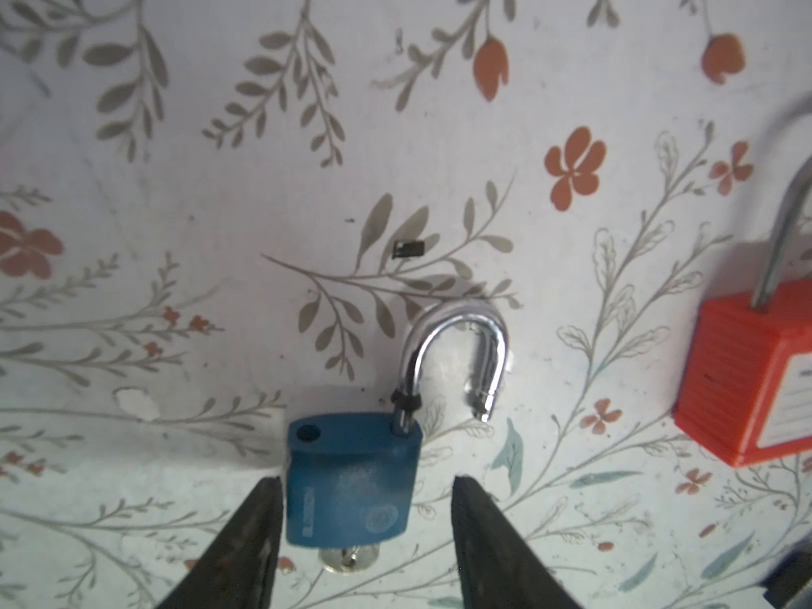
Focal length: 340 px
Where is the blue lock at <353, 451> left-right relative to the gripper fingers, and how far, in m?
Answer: 0.003 m to the left
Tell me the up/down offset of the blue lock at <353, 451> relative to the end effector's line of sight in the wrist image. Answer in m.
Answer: 0.014 m up
